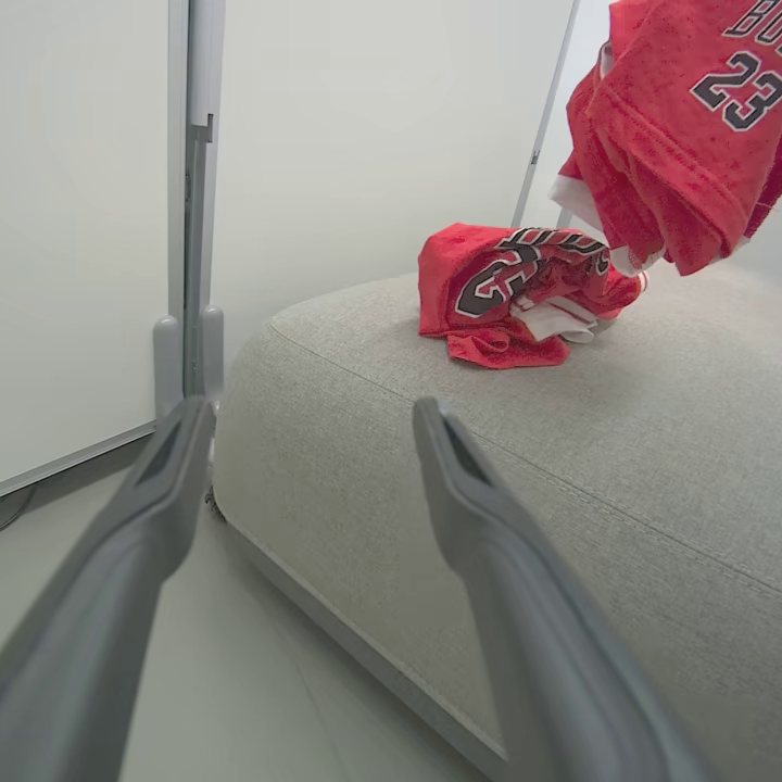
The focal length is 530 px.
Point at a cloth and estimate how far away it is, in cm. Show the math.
Location: (491, 269)
Endpoints: (420, 293), (629, 303)
Apparent span = √((629 - 420)² + (303 - 293)²) = 209 px
Actual span ≈ 17.6 cm
Depth = focal length × actual span / apparent span = 530 × 17.6 / 209 = 44.6 cm
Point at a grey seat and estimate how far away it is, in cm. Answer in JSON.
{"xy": [699, 452], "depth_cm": 33.8}
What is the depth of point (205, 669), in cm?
53.6
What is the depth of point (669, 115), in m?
0.262
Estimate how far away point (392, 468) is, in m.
0.396
